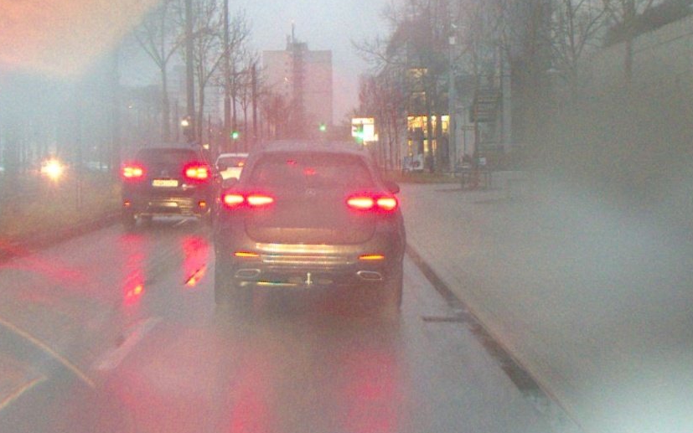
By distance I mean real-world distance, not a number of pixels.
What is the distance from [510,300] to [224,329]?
316cm

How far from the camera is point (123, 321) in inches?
473

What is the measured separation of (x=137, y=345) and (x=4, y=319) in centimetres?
214

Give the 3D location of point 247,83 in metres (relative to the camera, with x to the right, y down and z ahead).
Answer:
(-0.90, -1.15, 12.29)

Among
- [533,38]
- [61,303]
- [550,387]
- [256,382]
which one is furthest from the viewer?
[533,38]

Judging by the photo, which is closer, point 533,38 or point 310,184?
point 310,184

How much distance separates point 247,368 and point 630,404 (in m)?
4.96

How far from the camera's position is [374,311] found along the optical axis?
12.4m

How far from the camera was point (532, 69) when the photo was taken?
38191 millimetres

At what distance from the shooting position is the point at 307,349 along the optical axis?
40.4 ft

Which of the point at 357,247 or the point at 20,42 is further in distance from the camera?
the point at 20,42

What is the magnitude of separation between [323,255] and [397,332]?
0.95m

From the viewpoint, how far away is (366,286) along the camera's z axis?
40.7 feet

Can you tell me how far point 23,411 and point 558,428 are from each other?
3053 millimetres

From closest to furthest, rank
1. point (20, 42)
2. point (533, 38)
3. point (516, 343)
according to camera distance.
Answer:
point (516, 343), point (20, 42), point (533, 38)

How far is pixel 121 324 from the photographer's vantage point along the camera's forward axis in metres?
12.3

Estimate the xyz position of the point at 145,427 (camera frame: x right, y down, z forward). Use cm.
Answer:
(-112, 112, 761)

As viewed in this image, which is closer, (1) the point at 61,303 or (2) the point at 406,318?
(2) the point at 406,318

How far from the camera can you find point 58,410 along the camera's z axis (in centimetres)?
804

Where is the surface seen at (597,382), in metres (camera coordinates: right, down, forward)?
(1.65, 1.04, 8.95)

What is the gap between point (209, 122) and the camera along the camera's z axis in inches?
482

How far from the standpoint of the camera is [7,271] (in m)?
16.8

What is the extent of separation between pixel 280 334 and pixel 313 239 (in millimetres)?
868
